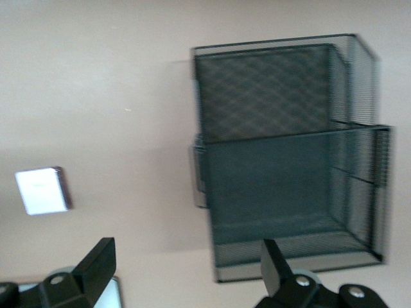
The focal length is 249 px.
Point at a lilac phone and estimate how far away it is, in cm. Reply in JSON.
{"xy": [42, 191], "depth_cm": 46.0}
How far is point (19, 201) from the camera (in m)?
0.475
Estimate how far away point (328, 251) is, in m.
0.381
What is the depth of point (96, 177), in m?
0.468
